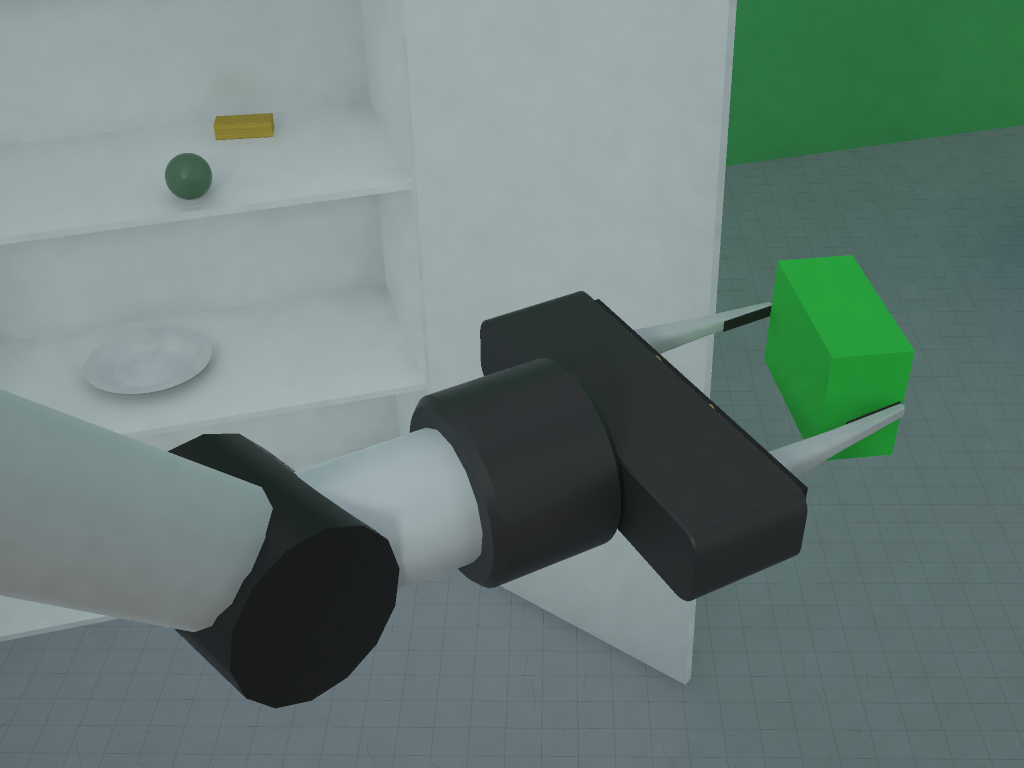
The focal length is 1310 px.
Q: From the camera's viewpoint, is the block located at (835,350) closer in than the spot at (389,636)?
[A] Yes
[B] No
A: [A]
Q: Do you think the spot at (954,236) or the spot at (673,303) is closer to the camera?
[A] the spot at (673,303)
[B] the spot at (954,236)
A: [A]
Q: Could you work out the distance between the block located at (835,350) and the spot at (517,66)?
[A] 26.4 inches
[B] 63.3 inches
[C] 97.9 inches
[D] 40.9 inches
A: [D]
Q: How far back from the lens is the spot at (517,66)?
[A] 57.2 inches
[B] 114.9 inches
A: [A]
